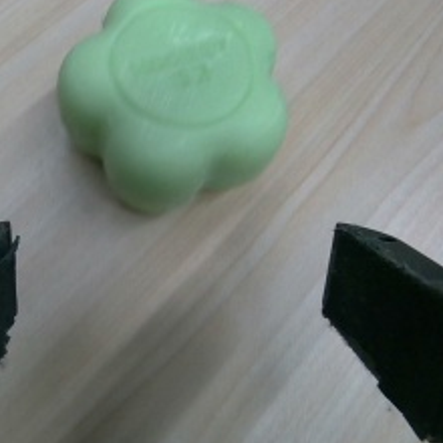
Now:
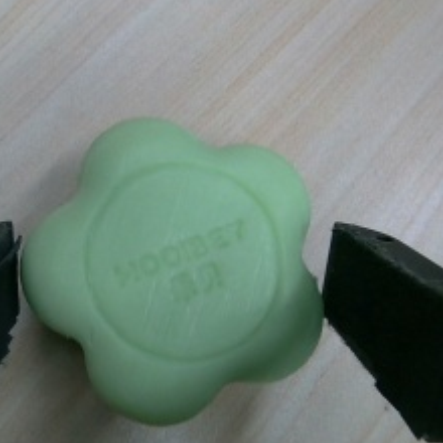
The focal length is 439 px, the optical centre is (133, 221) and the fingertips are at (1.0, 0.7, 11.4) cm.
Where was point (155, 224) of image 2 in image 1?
[161, 39]
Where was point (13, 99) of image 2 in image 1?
[49, 7]
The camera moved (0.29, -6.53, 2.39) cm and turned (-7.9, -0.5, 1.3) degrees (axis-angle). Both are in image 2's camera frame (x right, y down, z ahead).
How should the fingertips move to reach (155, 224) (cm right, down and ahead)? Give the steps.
In image 1: (161, 39)
Lens distortion: small
With the camera's turn undone = (161, 39) rotated by (7.9, 0.5, -1.3) degrees = (162, -38)
Disparity in y = -38 − 224 = -262 px
Pixels from centre = -38 − 221 = -259 px
Depth = (focal length × move down − pixels from centre × move ahead) ÷ disparity = (439 × (-6.53) − (-259) × 2.39) ÷ (-262) = (-2866.67 − (-619.01)) ÷ (-262) = -2247.66 ÷ (-262) = 8.6 cm
Right of the camera = (x − centre x) × depth ÷ focal length = (155 − 133) × 8.6 ÷ 439 = 0.4 cm
Down from the camera = (y − centre y) × depth ÷ focal length = (224 − 221) × 8.6 ÷ 439 = 0.1 cm
Offset = (right, down, depth) − fingertips = (0.4, 0.1, 8.6) − (1.0, 0.7, 11.4) = (-0.6, -0.6, -2.8) cm
Would closing now pinch that exact spot? maybe
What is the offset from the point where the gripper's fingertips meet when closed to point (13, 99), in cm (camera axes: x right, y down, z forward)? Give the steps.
In image 1: (49, 7)
Lens distortion: small
With the camera's turn undone = (49, 7) rotated by (7.9, 0.5, -1.3) degrees = (40, -71)
Disparity in y = -71 − 99 = -170 px
Pixels from centre = -71 − 221 = -292 px
Depth = (focal length × move down − pixels from centre × move ahead) ÷ disparity = (439 × (-6.53) − (-292) × 2.39) ÷ (-170) = (-2866.67 − (-697.88)) ÷ (-170) = -2168.79 ÷ (-170) = 12.8 cm
Right of the camera = (x − centre x) × depth ÷ focal length = (13 − 133) × 12.8 ÷ 439 = -3.5 cm
Down from the camera = (y − centre y) × depth ÷ focal length = (99 − 221) × 12.8 ÷ 439 = -3.6 cm
Offset = (right, down, depth) − fingertips = (-3.5, -3.6, 12.8) − (1.0, 0.7, 11.4) = (-4.5, -4.3, 1.4) cm
Would closing now pinch that exact spot? no
